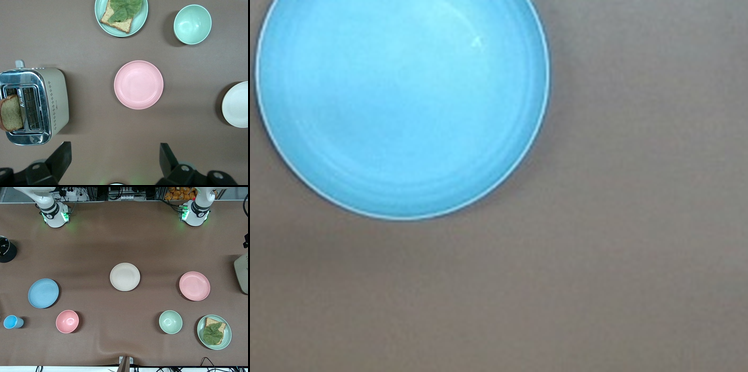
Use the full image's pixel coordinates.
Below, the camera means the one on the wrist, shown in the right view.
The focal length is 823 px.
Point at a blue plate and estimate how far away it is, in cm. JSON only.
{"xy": [406, 75], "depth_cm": 57.7}
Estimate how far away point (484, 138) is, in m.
0.584
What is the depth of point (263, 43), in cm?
56.8
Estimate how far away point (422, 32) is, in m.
0.572
